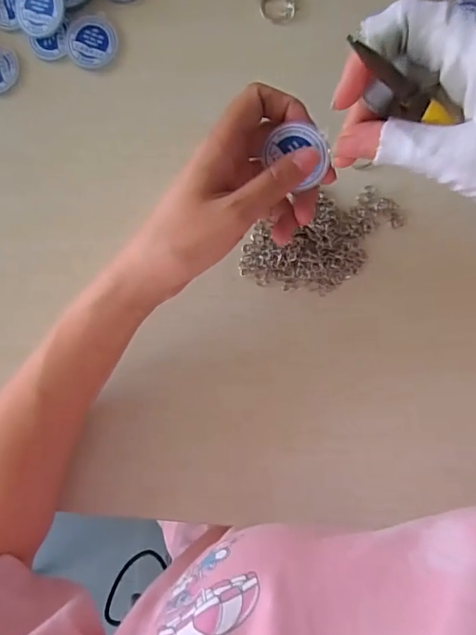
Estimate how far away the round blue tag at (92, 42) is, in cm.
33.2
